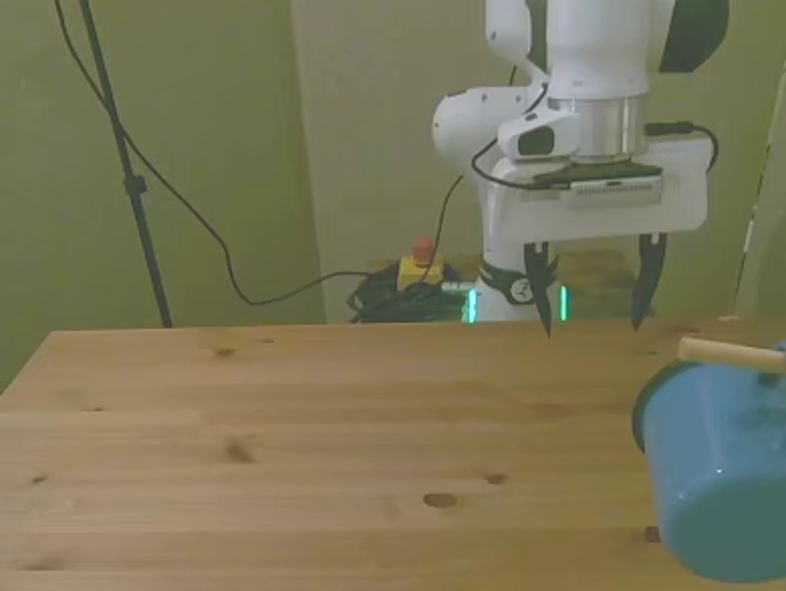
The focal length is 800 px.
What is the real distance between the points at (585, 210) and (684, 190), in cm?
8.8
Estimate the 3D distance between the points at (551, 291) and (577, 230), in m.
0.064
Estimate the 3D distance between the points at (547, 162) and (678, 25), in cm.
17.2
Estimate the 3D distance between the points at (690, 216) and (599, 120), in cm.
13.3
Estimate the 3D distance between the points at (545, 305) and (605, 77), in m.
0.213
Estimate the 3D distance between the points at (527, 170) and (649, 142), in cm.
11.5
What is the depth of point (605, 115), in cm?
65.4
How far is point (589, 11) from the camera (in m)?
0.623
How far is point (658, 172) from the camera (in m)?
0.701
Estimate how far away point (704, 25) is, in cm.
69.5
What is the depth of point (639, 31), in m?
0.631
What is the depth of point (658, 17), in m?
0.696
